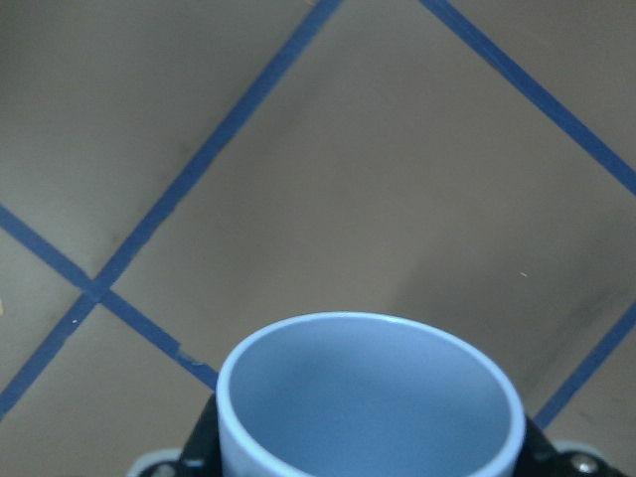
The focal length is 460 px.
The real-world distance between point (337,343) and point (49,278) is approximately 18.0 cm.
From the viewpoint of this photo, point (288,418) is 12.9 cm away.
From the viewpoint of this photo, point (49,278) is 25.2 cm away.
Between point (68,459) and point (337,343), the one more in the foreground is point (337,343).
From the lens, point (120,87) is about 24.5 cm away.
The range from the camera to point (377,30) is 24.7 cm.
